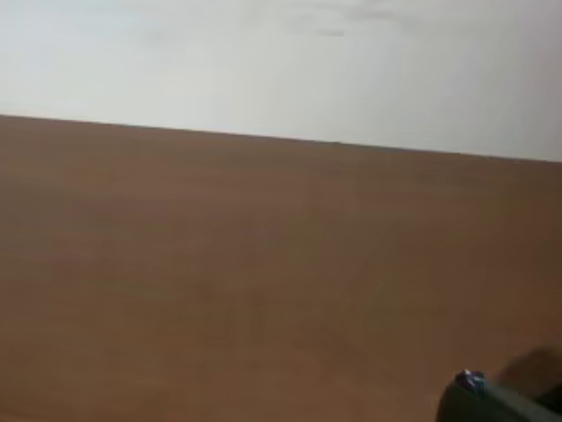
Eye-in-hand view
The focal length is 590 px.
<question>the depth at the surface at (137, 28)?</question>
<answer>56.3 cm</answer>
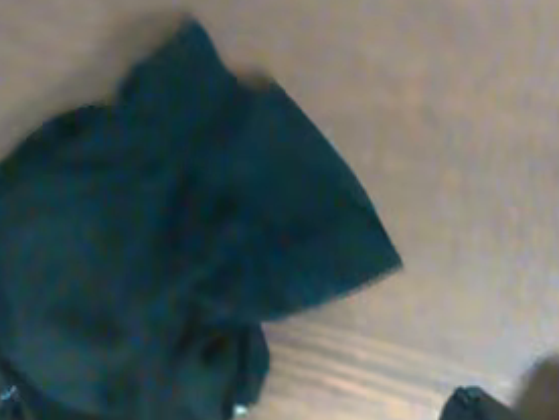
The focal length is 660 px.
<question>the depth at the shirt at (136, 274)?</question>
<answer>37.3 cm</answer>
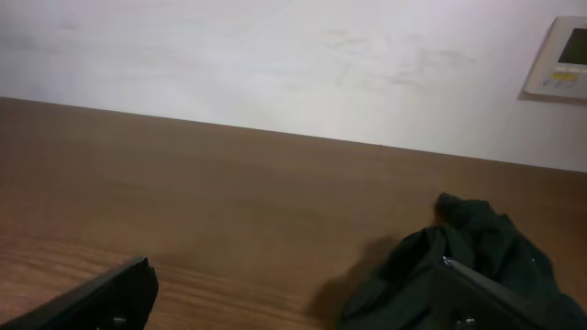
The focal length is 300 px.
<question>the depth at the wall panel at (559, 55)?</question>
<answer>49.7 cm</answer>
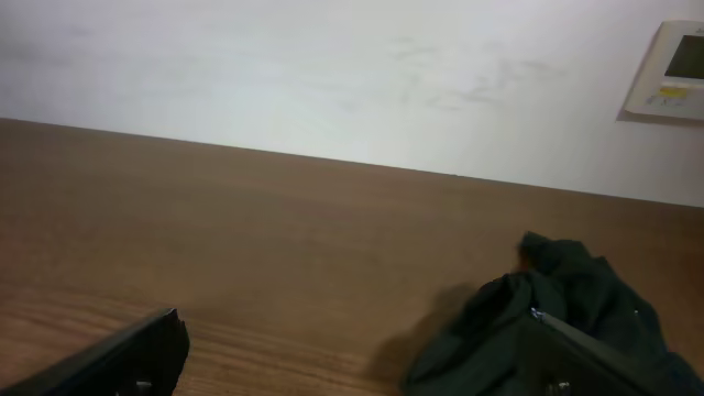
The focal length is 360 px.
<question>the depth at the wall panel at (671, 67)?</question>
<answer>50.0 cm</answer>
